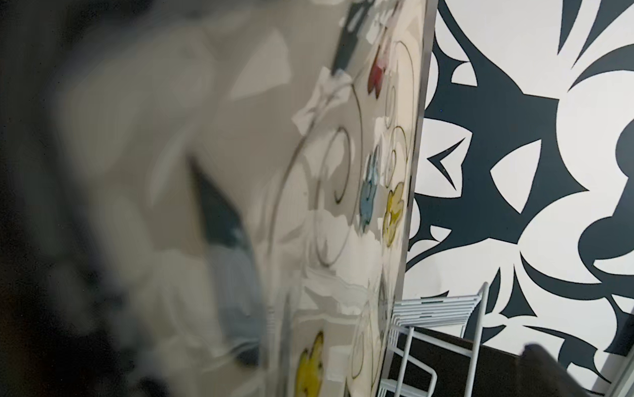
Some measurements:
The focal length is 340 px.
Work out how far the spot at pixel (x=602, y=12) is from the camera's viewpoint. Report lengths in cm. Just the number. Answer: 31.9
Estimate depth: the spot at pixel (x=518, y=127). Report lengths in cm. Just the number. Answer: 42.4
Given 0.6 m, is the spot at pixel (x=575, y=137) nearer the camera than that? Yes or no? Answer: Yes
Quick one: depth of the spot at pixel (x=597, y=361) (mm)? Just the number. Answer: 531
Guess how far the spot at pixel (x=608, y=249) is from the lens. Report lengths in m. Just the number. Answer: 0.438
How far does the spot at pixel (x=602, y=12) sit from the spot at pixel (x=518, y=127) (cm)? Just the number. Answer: 15.8
